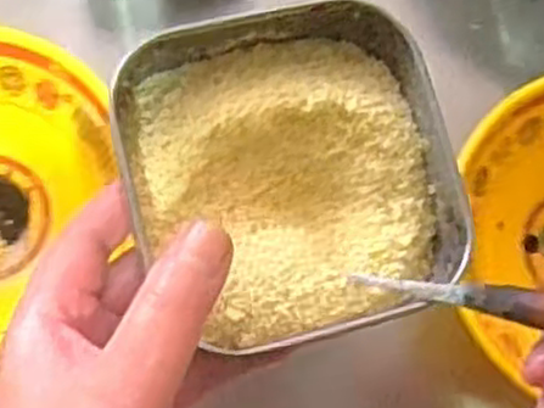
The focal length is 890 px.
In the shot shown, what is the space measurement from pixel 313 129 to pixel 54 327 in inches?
4.44

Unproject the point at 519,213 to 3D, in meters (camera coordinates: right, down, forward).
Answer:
(0.133, 0.005, 0.487)

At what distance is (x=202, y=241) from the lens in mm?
271

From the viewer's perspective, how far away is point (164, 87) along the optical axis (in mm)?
318

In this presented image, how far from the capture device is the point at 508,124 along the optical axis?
1.490ft

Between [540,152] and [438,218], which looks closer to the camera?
[438,218]

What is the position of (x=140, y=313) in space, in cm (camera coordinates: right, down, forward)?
(-3.9, 3.3, 26.5)

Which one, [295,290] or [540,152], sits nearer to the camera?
[295,290]

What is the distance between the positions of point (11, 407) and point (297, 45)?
16.0 centimetres

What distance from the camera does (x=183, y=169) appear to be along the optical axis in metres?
0.304

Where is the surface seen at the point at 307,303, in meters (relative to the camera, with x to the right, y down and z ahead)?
(0.012, 0.033, 0.296)

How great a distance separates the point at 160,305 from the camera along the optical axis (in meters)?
0.265

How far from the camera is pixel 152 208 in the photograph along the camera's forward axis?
0.303m

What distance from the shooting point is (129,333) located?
0.265m

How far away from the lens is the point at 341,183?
1.067 feet

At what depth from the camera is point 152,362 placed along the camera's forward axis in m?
0.262

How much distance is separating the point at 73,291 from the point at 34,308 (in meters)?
0.014

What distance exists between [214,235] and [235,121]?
50mm
